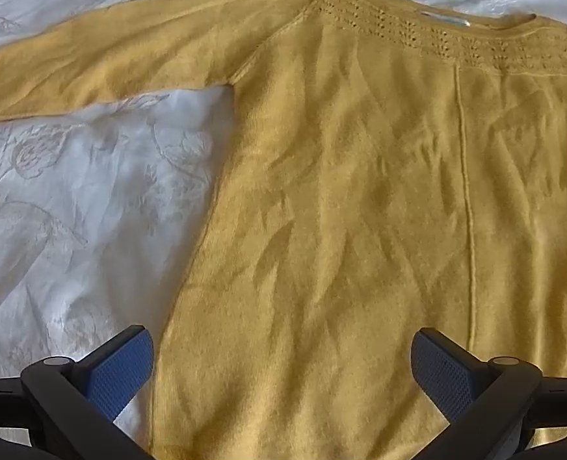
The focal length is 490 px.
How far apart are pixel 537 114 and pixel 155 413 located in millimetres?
400

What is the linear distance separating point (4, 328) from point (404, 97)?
37.1cm

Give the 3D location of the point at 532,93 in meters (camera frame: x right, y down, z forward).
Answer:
(0.238, -0.130, 0.406)

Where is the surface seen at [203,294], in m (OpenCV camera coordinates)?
(-0.053, 0.043, 0.318)

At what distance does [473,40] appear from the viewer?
1.434 ft

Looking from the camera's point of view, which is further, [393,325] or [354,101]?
[354,101]

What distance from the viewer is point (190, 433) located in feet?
0.93

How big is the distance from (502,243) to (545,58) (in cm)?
23.3

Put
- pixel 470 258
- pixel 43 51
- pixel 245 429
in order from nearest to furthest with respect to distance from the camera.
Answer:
pixel 245 429 < pixel 470 258 < pixel 43 51

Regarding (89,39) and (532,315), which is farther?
(89,39)

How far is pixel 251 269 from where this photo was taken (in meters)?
0.33

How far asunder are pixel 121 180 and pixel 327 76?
19.6 centimetres

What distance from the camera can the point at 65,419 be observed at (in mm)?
74

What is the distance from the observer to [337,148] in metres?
0.38

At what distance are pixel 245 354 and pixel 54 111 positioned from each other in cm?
27.2

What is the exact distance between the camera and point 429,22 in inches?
17.55

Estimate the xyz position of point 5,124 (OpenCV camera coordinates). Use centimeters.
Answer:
(-25.0, -9.4, 37.7)

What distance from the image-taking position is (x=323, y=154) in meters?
0.38

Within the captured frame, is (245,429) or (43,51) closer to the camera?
(245,429)

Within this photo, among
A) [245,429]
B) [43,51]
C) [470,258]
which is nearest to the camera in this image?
[245,429]

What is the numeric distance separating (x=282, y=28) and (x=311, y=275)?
24.5 centimetres

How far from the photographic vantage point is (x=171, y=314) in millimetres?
309

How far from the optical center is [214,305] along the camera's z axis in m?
0.32
